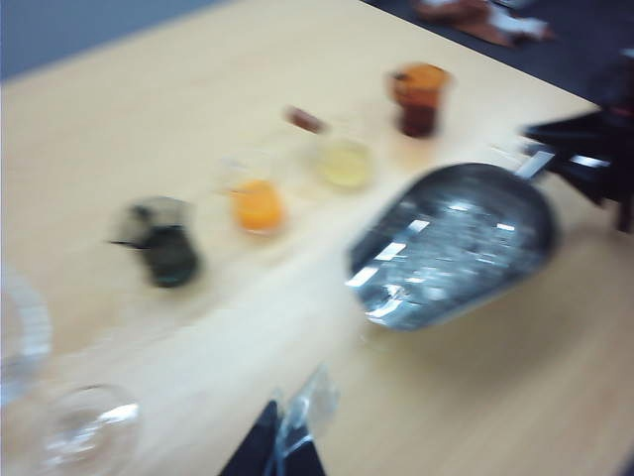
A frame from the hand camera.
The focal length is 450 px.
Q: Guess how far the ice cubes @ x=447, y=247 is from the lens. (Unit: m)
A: 0.341 metres.
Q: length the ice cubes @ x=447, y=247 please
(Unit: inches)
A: 5.1 inches.
